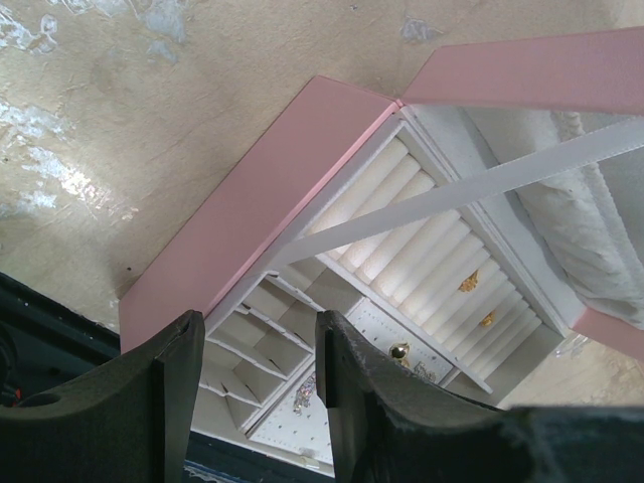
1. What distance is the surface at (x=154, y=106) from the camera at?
Around 20.4 cm.
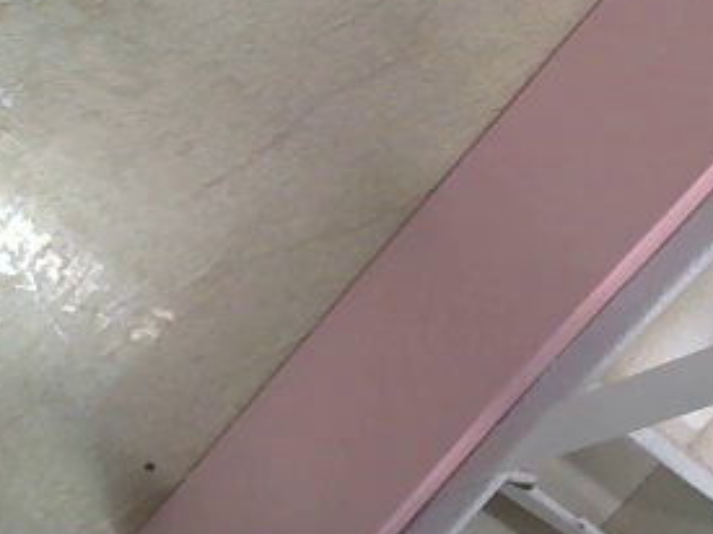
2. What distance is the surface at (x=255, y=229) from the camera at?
Around 23.8 cm.
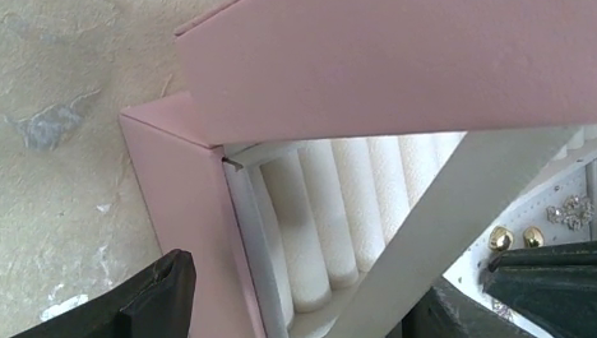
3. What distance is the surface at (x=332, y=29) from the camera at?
Around 7.4 cm.
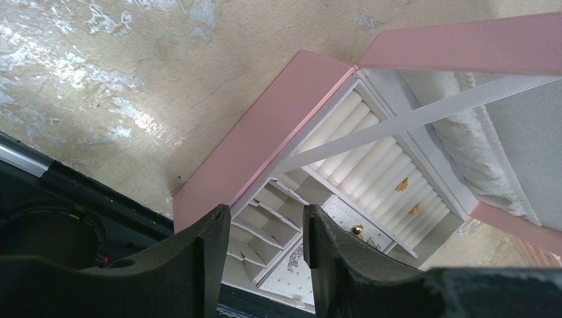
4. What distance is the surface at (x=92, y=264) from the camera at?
Around 20.4 cm.
